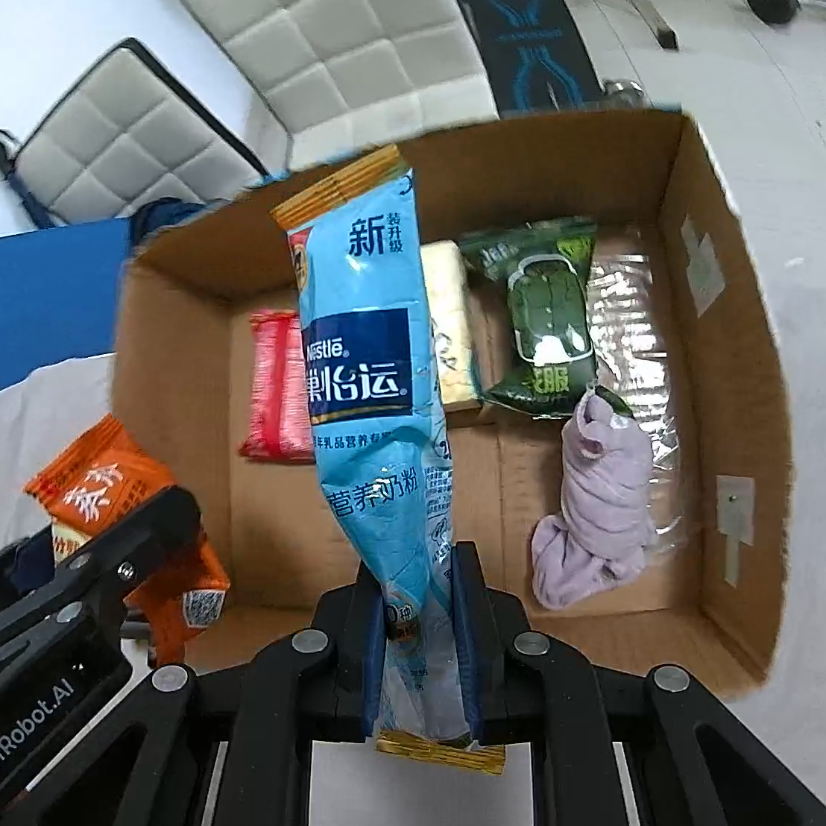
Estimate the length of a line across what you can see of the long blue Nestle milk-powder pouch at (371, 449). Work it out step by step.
Physical span ~ 2.5 cm
Opposite edges: (315, 457), (446, 439)
Span in pixels = sqrt((446 - 315)**2 + (457 - 439)**2) = 132 px
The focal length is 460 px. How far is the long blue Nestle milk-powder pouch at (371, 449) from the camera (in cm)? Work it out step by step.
Depth = focal length * physical span / span in pixels = 460 * 2.5 / 132 = 8.7 cm
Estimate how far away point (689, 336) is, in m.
0.217
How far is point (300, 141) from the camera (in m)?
0.715
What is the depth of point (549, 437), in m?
0.244
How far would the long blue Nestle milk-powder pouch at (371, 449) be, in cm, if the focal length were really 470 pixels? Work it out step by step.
Depth = focal length * physical span / span in pixels = 470 * 2.5 / 132 = 8.9 cm
